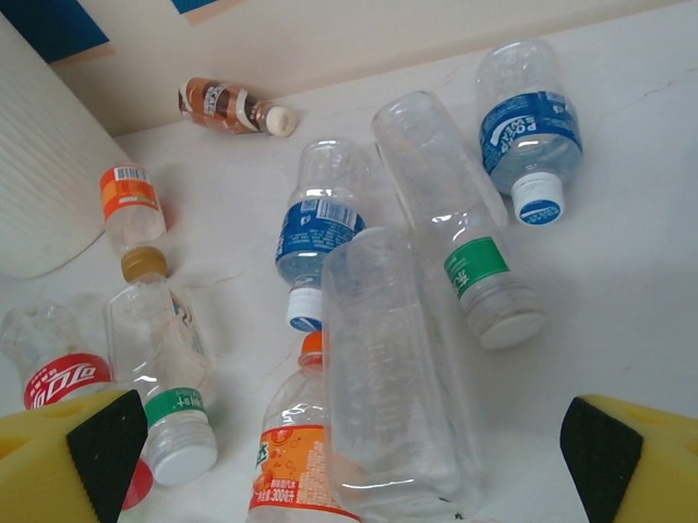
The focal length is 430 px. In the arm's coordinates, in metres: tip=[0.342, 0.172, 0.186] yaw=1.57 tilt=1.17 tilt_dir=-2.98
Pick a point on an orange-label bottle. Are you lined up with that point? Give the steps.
Orange-label bottle: at (124, 184)
Spot straight below the gripper: (443, 495)
Offset right in the picture ~ -0.302 m
Offset up in the picture ~ 0.313 m
Picture right, in the arm's axes = (cos(yaw), sin(yaw)) = (cos(1.57), sin(1.57)) = (0.001, 1.000)
Picture up, in the arm's axes = (-sin(yaw), cos(yaw)) = (-1.000, 0.001)
Move = offset right * picture right + offset up * picture up = -0.302 * (0.001, 1.000) + 0.313 * (-1.000, 0.001) = (-0.313, -0.302) m
Goal = tip + move = (0.342, 0.172) + (-0.313, -0.302) = (0.029, -0.130) m
Length of the move = sqrt((-0.313)**2 + (-0.302)**2) = 0.435 m
Lined up (within 0.02 m)? 0.435 >= 0.02, so no
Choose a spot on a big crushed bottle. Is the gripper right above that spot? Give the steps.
Big crushed bottle: at (437, 177)
Spot straight below the gripper: (443, 495)
Offset right in the picture ~ 0.019 m
Offset up in the picture ~ 0.194 m
Picture right, in the arm's axes = (cos(yaw), sin(yaw)) = (cos(1.57), sin(1.57)) = (0.001, 1.000)
Picture up, in the arm's axes = (-sin(yaw), cos(yaw)) = (-1.000, 0.001)
Move = offset right * picture right + offset up * picture up = 0.019 * (0.001, 1.000) + 0.194 * (-1.000, 0.001) = (-0.194, 0.019) m
Goal = tip + move = (0.342, 0.172) + (-0.194, 0.019) = (0.148, 0.191) m
Length of the move = sqrt((-0.194)**2 + 0.019**2) = 0.195 m
Lined up (within 0.02 m)? 0.195 >= 0.02, so no
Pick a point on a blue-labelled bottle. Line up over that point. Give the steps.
Blue-labelled bottle: at (529, 130)
Spot straight below the gripper: (443, 495)
Offset right in the picture ~ 0.082 m
Offset up in the picture ~ 0.209 m
Picture right, in the arm's axes = (cos(yaw), sin(yaw)) = (cos(1.57), sin(1.57)) = (0.001, 1.000)
Picture up, in the arm's axes = (-sin(yaw), cos(yaw)) = (-1.000, 0.001)
Move = offset right * picture right + offset up * picture up = 0.082 * (0.001, 1.000) + 0.209 * (-1.000, 0.001) = (-0.209, 0.082) m
Goal = tip + move = (0.342, 0.172) + (-0.209, 0.082) = (0.133, 0.254) m
Length of the move = sqrt((-0.209)**2 + 0.082**2) = 0.225 m
Already lined up (within 0.02 m)? 0.225 >= 0.02, so no
